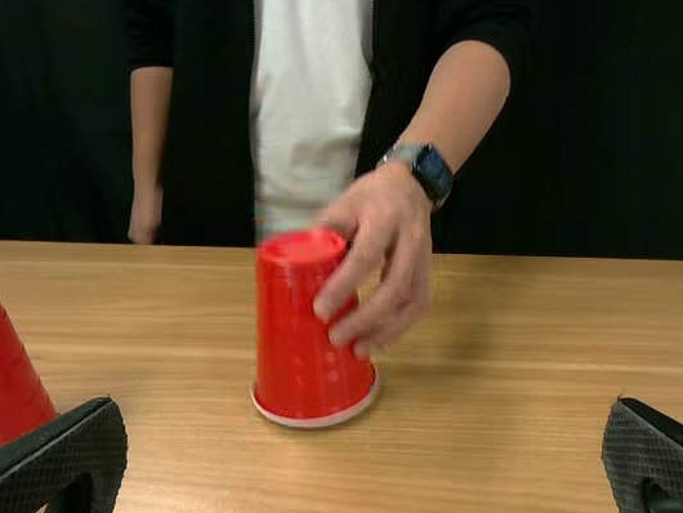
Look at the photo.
Would you say the spot at (648, 295) or the spot at (133, 34) is farther from the camera? Answer: the spot at (133, 34)
Find out if the spot at (605, 96) is farther than 50 centimetres from the camera
Answer yes or no. Answer: yes
Say how far the spot at (629, 288) is from the spot at (369, 500). Roughly is fine. Don't use digits. Answer: forty centimetres
How far from the spot at (605, 96) is the spot at (23, 512)? Roughly is fine. Don't use digits. Answer: ninety-two centimetres
